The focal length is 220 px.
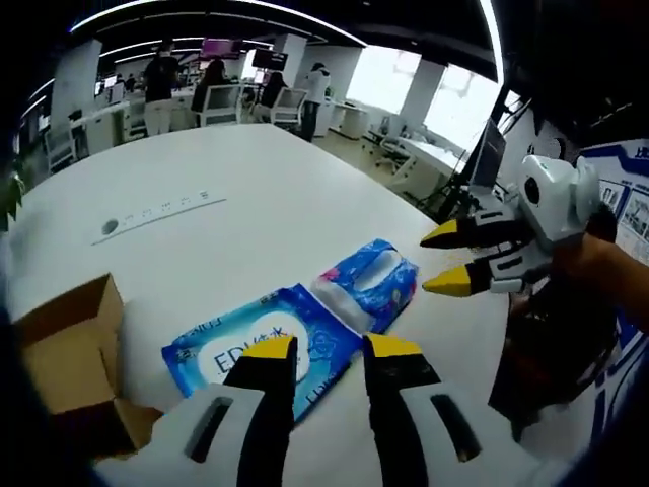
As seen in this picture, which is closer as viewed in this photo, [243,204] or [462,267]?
[462,267]

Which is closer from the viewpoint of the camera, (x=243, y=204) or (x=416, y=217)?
(x=243, y=204)

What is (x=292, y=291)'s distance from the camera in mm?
223

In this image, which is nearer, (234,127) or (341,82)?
(234,127)

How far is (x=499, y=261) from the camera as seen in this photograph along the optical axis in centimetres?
14.7

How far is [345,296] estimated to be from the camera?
0.225 m

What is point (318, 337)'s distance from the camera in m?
0.195

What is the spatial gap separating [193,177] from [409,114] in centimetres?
485.1

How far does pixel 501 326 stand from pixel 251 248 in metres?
0.490

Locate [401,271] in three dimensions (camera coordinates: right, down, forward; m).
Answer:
(0.088, 0.038, 0.263)

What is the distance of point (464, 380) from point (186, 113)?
10.477 ft

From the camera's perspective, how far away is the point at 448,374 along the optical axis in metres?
0.219

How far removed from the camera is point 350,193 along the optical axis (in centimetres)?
52.3

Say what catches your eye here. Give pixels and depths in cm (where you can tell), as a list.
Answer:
- open shoe box (71, 350)
- table (264, 202): 39.7 cm
- wipes pack (221, 353): 15.1 cm

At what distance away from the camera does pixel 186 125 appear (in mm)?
1976

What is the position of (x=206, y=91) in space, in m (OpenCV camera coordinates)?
(-1.293, -1.538, 1.521)

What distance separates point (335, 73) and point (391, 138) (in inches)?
121.93

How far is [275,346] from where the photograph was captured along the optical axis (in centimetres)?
8.7
